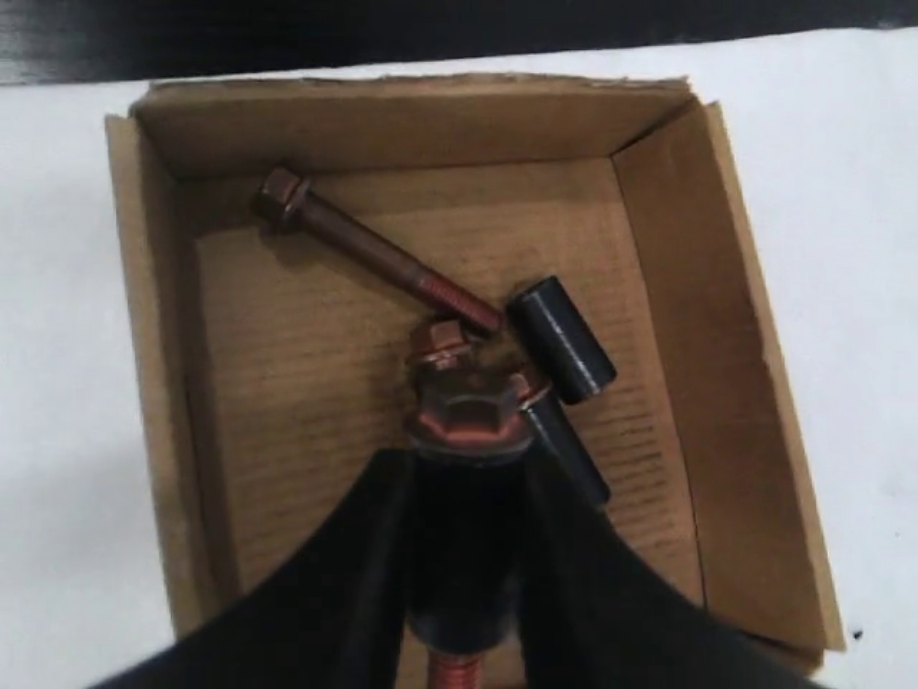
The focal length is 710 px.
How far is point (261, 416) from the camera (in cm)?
17.3
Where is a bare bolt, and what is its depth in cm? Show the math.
Location: (366, 261)
Edges: (262, 184), (480, 333)
Apparent size = √((480 − 262)² + (333 − 184)²) = 264 px
Real size ≈ 6.7 cm
Depth = focal length × real size ÷ apparent size = 710 × 6.7 ÷ 264 = 18.0 cm
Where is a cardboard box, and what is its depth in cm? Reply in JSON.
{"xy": [151, 361], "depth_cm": 13.6}
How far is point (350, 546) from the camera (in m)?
0.08
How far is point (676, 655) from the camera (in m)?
0.06
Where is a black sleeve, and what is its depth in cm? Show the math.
Location: (567, 338)
Edges: (525, 289), (594, 395)
Apparent size = √((594 − 525)² + (395 − 289)²) = 126 px
Real size ≈ 3.4 cm
Depth = focal length × real size ÷ apparent size = 710 × 3.4 ÷ 126 = 19.2 cm
